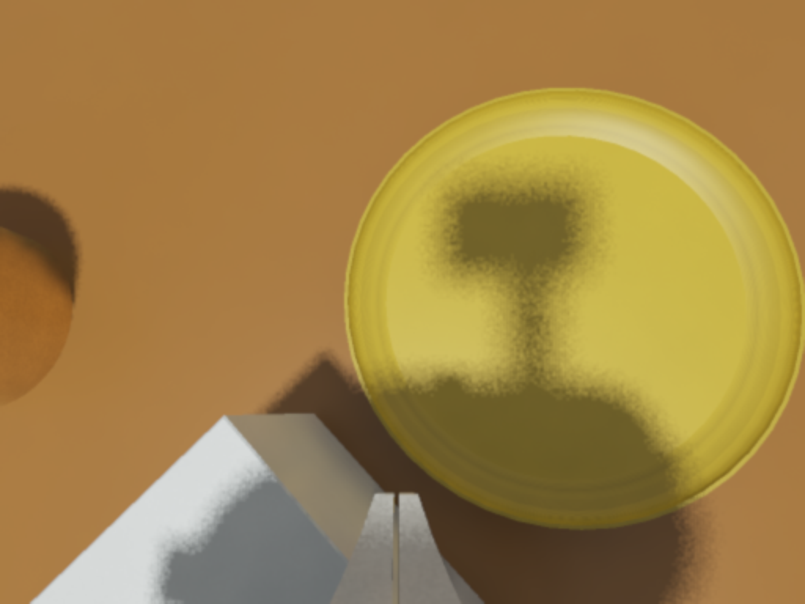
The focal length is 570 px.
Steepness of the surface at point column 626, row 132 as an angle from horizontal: 26 degrees
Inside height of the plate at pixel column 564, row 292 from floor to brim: 0.9 cm
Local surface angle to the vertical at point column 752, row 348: 67 degrees
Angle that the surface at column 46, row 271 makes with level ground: 89 degrees
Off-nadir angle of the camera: 12 degrees
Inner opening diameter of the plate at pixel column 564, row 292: 13.6 cm
